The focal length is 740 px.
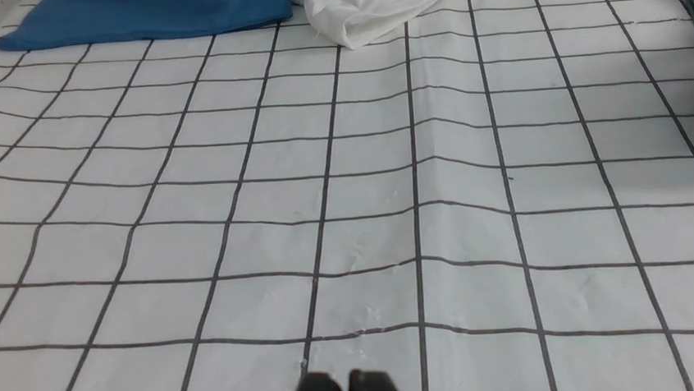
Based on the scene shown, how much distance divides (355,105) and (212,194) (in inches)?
4.48

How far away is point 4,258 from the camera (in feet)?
1.182

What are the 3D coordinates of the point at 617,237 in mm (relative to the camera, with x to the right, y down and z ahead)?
(122, 19, 337)

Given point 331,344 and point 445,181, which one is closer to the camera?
point 331,344

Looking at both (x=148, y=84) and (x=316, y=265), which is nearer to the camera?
(x=316, y=265)

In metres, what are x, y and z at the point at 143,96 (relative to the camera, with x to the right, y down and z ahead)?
(-0.134, -0.065, 0.490)

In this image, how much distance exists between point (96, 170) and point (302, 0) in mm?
235

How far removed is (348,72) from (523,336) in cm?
25.1

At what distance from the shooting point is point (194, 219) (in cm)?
37.4

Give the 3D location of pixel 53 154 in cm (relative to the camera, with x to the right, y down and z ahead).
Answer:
(-17.3, -2.4, 43.7)

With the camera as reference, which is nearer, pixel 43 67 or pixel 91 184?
pixel 91 184

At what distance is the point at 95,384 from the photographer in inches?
11.47

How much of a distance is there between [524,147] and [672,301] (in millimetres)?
127

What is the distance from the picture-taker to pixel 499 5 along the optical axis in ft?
1.828

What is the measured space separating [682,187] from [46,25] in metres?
0.476

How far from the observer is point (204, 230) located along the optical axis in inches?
14.41

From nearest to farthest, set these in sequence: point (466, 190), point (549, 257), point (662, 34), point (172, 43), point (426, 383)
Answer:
1. point (426, 383)
2. point (549, 257)
3. point (466, 190)
4. point (662, 34)
5. point (172, 43)

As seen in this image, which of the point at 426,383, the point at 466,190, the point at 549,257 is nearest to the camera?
the point at 426,383

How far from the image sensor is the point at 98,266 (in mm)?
351

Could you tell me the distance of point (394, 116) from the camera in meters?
0.438

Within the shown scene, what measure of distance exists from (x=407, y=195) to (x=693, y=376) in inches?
6.02

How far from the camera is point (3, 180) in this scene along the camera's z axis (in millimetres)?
414

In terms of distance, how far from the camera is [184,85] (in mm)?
498
